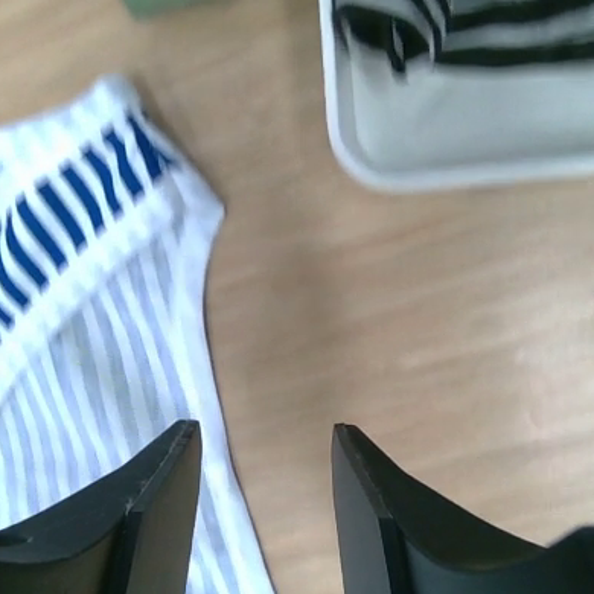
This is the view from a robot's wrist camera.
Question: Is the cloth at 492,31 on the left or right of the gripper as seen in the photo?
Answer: right

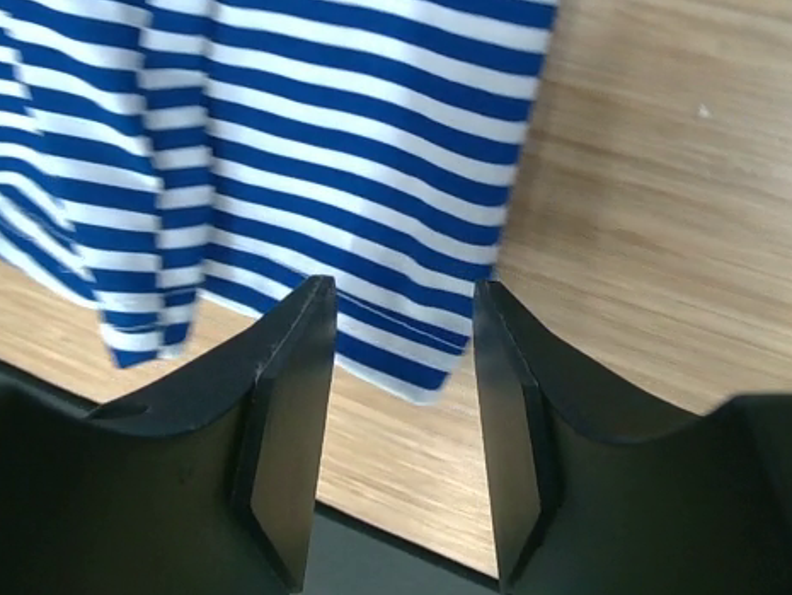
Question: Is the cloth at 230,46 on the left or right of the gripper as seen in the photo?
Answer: left

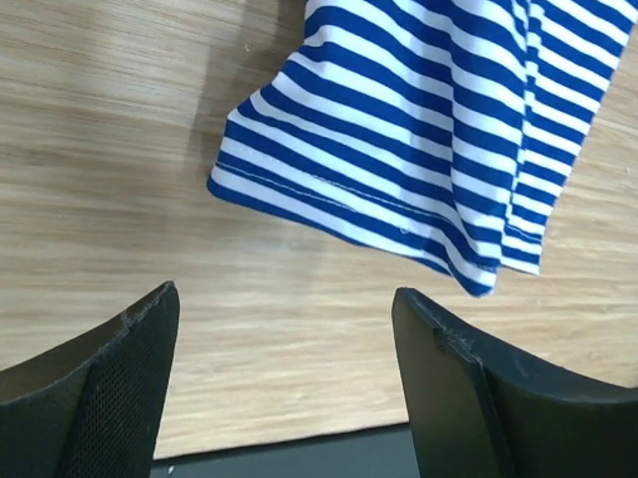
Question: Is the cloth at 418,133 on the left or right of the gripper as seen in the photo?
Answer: right

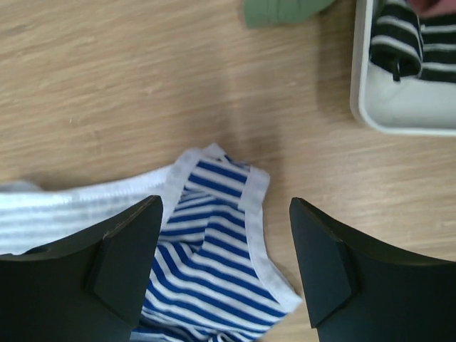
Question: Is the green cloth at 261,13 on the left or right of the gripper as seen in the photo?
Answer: right

